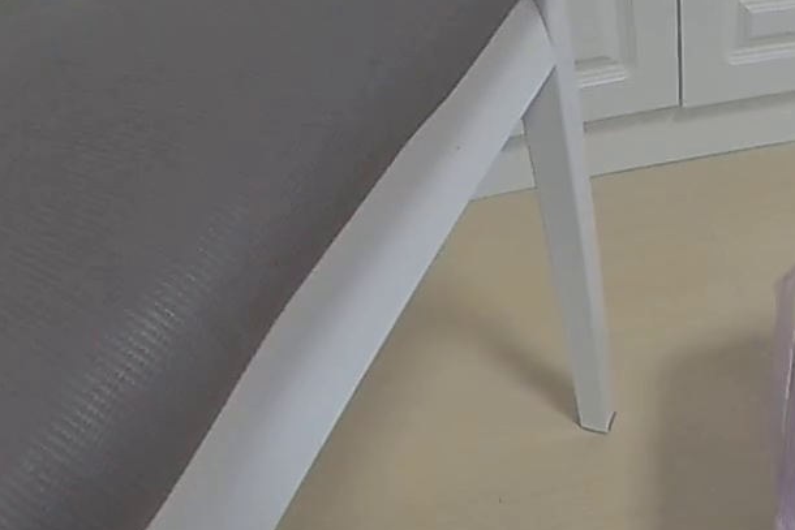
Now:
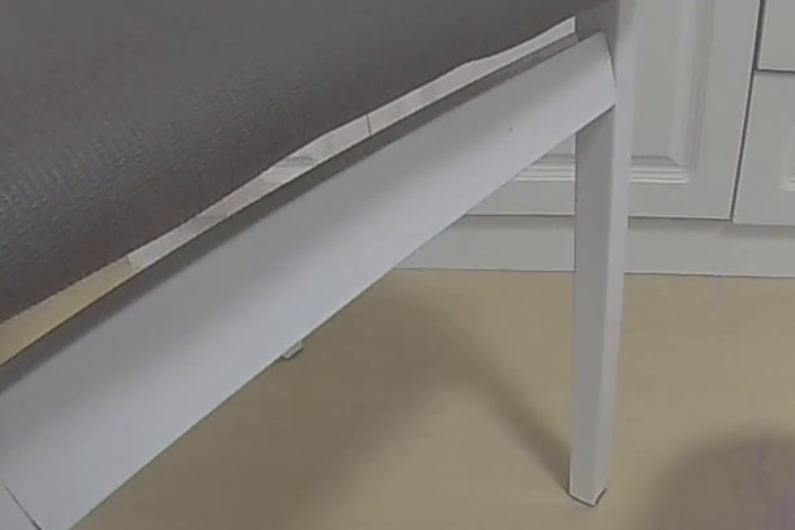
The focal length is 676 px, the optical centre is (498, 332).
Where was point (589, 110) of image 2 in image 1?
[533, 83]
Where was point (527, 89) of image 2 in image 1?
[467, 94]
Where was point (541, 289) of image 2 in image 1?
[503, 214]
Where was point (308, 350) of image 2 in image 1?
hidden
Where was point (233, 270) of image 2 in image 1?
[229, 437]
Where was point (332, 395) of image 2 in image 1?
hidden
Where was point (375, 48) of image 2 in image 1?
[314, 180]
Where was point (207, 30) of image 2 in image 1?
[115, 200]
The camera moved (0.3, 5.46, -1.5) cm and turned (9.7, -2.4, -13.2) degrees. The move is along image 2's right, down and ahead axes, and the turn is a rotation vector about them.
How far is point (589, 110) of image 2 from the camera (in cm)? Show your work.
In image 1: (533, 83)
Lens distortion: too large to triangulate
Estimated depth ≈ 31.9 cm
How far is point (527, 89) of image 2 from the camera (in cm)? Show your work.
In image 1: (467, 94)
Lens distortion: too large to triangulate
Estimated depth ≈ 26.9 cm
